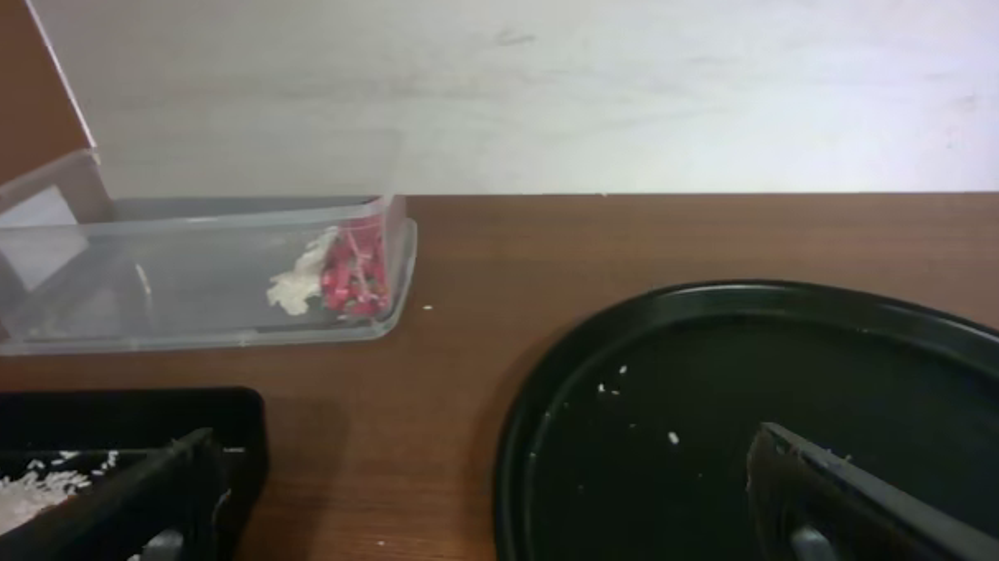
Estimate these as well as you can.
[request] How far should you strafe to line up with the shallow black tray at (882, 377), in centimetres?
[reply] 25.3 cm right
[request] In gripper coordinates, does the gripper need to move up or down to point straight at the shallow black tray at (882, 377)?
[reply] down
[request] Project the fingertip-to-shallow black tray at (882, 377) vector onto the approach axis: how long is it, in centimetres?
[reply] 20.6 cm
